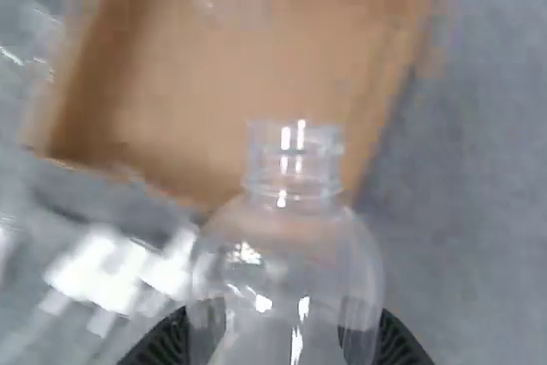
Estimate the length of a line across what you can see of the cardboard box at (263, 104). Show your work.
Real size ≈ 20.0 cm
Edge pixels: (41, 104), (391, 104)
Size in pixels = 391 - 41 = 350 px
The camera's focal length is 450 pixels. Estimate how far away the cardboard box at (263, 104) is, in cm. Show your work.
Distance from the camera = focal length * real size / size in pixels = 450 * 20.0 / 350 = 25.7 cm
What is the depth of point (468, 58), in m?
0.288
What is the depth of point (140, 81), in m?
0.264
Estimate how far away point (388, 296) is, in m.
0.289
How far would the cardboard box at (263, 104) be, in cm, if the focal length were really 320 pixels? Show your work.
Distance from the camera = focal length * real size / size in pixels = 320 * 20.0 / 350 = 18.3 cm
